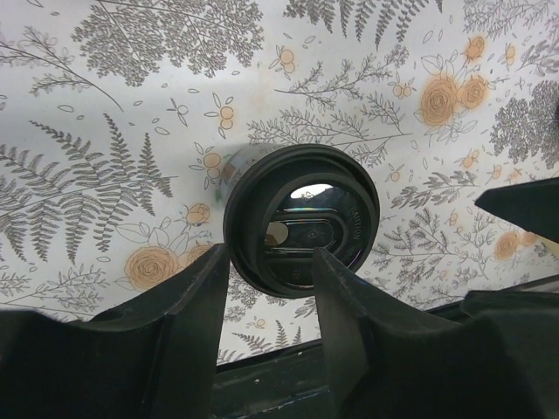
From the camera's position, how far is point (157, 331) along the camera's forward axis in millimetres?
61

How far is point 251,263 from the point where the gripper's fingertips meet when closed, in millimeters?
21

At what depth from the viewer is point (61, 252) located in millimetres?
245

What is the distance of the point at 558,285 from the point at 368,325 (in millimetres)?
578

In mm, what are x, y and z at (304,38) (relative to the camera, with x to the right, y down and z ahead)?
(24, -129, 253)

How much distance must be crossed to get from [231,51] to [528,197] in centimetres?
20.6

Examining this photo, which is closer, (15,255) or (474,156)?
(15,255)

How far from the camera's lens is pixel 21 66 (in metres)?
0.203

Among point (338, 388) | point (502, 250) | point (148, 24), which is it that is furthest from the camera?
point (502, 250)

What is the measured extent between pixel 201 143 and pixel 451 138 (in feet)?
0.786

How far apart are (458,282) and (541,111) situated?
0.207 metres

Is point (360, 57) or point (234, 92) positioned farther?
point (360, 57)

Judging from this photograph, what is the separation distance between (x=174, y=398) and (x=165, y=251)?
0.209 meters

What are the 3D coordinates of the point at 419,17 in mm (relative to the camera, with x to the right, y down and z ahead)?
(121, -161, 278)

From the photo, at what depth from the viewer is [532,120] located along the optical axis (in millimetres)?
360

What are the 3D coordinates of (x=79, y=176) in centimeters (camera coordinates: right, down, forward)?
(-13.2, -2.5, 23.3)

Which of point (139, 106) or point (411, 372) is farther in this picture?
point (139, 106)

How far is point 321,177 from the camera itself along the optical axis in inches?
6.47

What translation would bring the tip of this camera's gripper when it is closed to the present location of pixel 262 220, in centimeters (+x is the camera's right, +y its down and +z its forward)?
(-0.3, -1.4, 0.9)

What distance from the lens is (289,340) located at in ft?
1.134

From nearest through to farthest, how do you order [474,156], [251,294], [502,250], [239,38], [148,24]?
[148,24], [239,38], [251,294], [474,156], [502,250]

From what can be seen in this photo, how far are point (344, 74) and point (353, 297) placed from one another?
0.229 metres

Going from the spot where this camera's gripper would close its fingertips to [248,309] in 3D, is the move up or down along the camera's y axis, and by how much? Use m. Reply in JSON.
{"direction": "down", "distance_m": 0.071}

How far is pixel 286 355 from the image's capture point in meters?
0.354

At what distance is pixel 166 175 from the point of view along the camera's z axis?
25.2 centimetres

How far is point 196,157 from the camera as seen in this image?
0.255 meters

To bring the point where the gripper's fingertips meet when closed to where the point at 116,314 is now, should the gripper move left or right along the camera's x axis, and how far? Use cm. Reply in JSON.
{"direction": "left", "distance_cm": 3.2}
